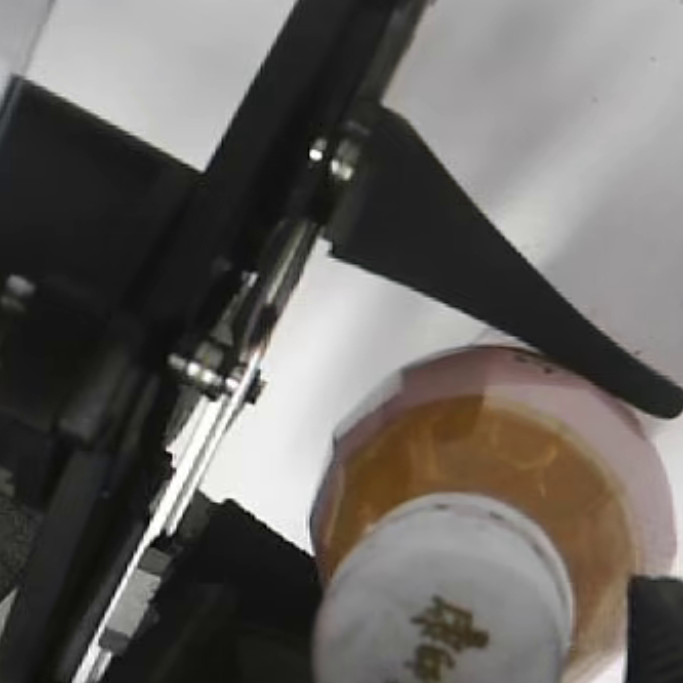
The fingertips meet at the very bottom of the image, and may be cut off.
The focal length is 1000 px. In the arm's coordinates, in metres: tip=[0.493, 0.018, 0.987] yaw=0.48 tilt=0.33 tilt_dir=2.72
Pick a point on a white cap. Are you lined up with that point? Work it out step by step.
White cap: at (446, 616)
Spot straight below the gripper: (434, 657)
Offset right in the image: about 0.002 m
Offset up in the image: about 0.007 m
Image right, in the arm's axes = (cos(yaw), sin(yaw)) = (cos(0.48), sin(0.48)) = (0.887, 0.462)
Image up, in the arm's axes = (-sin(yaw), cos(yaw)) = (-0.462, 0.887)
Move = offset right * image right + offset up * image up = 0.002 * (0.887, 0.462) + 0.007 * (-0.462, 0.887) = (-0.001, 0.007) m
Goal = tip + move = (0.493, 0.018) + (-0.001, 0.007) = (0.492, 0.025) m
Distance to move = sqrt((-0.001)^2 + 0.007^2) = 0.007 m
Lined up (within 0.02 m)? 0.007 < 0.02, so yes
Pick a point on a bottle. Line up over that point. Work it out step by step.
Bottle: at (491, 509)
Spot straight below the gripper: (434, 657)
Offset right in the image: about 0.006 m
Offset up in the image: about 0.016 m
Image right, in the arm's axes = (cos(yaw), sin(yaw)) = (cos(0.48), sin(0.48)) = (0.887, 0.462)
Image up, in the arm's axes = (-sin(yaw), cos(yaw)) = (-0.462, 0.887)
Move = offset right * image right + offset up * image up = 0.006 * (0.887, 0.462) + 0.016 * (-0.462, 0.887) = (-0.002, 0.017) m
Goal = tip + move = (0.493, 0.018) + (-0.002, 0.017) = (0.491, 0.035) m
Distance to move = sqrt((-0.002)^2 + 0.017^2) = 0.017 m
Lined up before the move (within 0.02 m)? 0.017 < 0.02, so yes
